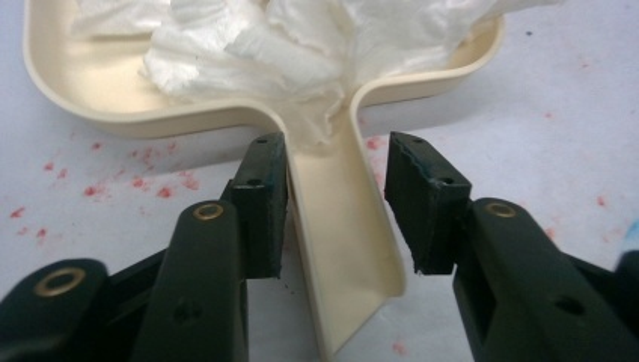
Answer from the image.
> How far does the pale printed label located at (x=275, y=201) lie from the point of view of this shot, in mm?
I can't spot any pale printed label.
> Who's closer to the camera, the spot at (x=486, y=112) or the spot at (x=305, y=52)?
the spot at (x=305, y=52)
> Depth to the spot at (x=520, y=33), please. Answer in mm.
156 millimeters
> How far back from the lens is the cream plastic dustpan located at (x=342, y=249), in mm?
99 millimeters
